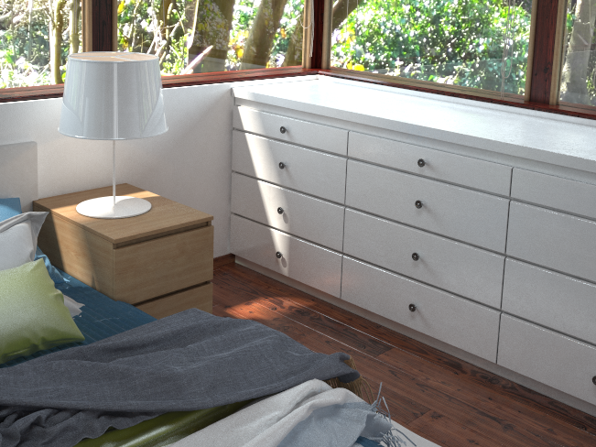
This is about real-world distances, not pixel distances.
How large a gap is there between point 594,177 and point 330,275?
132 cm

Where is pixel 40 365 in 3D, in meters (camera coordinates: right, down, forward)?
(-0.64, 0.34, 2.09)

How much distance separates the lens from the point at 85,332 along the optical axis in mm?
2612

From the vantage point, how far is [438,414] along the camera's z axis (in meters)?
2.79

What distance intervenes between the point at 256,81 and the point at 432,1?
941mm

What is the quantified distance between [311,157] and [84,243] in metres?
1.05

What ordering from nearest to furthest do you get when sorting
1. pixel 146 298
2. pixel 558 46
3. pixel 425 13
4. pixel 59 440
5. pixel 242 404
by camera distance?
pixel 59 440 → pixel 242 404 → pixel 146 298 → pixel 558 46 → pixel 425 13

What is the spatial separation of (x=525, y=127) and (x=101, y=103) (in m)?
1.60

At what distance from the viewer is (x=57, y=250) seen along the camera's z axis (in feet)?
10.2

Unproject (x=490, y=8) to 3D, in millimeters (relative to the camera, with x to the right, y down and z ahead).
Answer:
(872, -967, 3496)

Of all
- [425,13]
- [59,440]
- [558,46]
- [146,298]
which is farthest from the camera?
[425,13]

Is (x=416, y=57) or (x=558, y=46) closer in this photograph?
(x=558, y=46)

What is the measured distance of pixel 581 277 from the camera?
2677mm

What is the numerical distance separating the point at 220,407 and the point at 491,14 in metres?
2.24

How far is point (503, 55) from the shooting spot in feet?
11.5

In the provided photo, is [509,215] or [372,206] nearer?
[509,215]

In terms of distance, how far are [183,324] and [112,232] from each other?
59 cm

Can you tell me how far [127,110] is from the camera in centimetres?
285

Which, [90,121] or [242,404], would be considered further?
[90,121]

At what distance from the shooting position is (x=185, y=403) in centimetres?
199

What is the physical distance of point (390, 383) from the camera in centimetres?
298

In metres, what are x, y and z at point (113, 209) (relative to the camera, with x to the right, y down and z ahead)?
(-0.70, -0.06, 3.08)

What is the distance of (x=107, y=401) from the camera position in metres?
1.97
